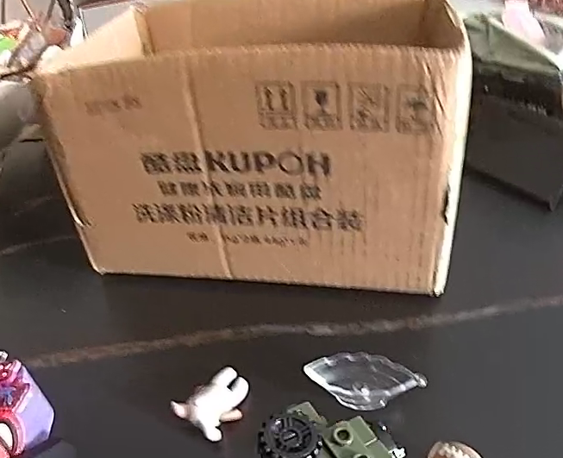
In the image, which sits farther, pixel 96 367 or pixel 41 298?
pixel 41 298

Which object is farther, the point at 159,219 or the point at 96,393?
the point at 159,219

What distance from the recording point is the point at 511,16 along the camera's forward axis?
432 mm

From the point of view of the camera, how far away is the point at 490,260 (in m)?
0.332

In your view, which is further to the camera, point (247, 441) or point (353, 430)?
point (247, 441)

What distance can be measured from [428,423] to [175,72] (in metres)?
0.215

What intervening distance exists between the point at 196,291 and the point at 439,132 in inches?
7.21

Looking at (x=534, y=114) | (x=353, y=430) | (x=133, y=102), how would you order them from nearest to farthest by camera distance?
(x=353, y=430) < (x=133, y=102) < (x=534, y=114)

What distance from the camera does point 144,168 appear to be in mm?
295

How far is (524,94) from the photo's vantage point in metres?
0.450

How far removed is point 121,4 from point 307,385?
4.981 ft

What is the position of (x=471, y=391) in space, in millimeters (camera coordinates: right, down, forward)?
(99, 82, 254)

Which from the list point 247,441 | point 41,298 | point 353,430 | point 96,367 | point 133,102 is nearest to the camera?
point 353,430

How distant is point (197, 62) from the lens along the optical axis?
248mm

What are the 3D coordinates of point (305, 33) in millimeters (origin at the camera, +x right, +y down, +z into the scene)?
(14, -142, 364)

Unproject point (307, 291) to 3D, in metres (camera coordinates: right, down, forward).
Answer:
(0.016, 0.039, 0.327)

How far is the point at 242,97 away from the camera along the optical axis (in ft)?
0.835

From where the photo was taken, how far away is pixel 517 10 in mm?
433

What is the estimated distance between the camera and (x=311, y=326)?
0.995 feet

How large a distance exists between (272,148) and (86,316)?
0.171m

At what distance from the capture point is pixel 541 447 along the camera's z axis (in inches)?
8.69

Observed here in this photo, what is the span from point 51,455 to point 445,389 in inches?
7.99

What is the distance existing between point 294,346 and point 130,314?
113 millimetres
